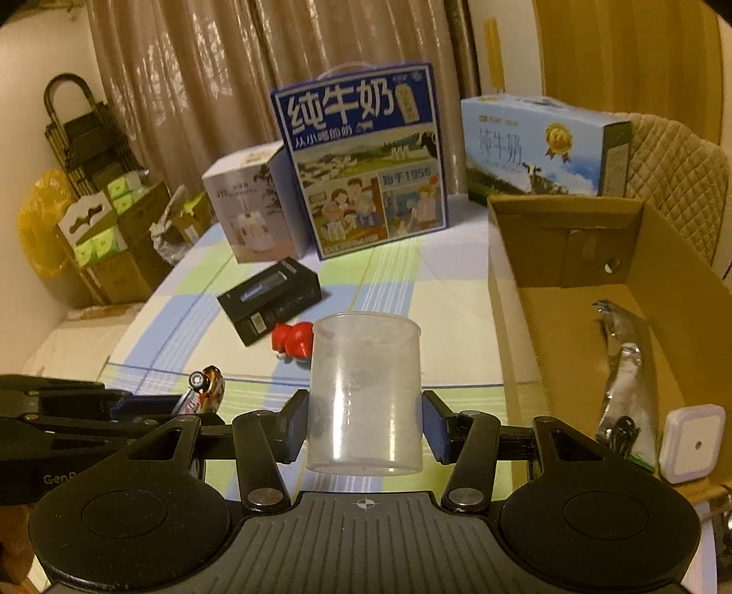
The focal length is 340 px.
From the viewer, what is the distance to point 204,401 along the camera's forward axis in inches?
7.09

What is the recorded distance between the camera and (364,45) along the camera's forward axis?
1094mm

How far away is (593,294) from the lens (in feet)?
1.245

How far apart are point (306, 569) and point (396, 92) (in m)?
0.505

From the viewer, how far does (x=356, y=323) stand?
0.482ft

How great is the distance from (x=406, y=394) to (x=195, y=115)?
1800 mm

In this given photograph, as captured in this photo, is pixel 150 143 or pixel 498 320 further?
pixel 150 143

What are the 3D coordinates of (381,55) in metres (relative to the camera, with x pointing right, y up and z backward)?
(0.067, 1.069, -1.107)

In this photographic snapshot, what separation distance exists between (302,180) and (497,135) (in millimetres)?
326

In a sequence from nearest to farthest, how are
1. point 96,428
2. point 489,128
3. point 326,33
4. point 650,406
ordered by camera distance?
point 96,428, point 650,406, point 489,128, point 326,33

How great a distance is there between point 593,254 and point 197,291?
62.7cm

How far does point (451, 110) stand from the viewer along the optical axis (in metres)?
1.167

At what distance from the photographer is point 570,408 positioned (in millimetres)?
283

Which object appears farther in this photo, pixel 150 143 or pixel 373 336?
pixel 150 143

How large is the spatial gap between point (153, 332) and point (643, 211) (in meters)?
0.746

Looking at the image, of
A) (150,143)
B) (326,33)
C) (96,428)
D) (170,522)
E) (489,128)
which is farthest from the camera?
(150,143)

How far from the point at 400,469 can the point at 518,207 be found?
327mm

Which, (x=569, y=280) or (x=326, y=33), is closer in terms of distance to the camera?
(x=569, y=280)

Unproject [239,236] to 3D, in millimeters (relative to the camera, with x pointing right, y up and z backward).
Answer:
(-220, 140, -562)

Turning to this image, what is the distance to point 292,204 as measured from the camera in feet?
1.735

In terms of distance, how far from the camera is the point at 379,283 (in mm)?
484

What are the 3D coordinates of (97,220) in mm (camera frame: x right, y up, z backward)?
(-1217, 439, -1162)

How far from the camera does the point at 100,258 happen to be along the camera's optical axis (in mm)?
981
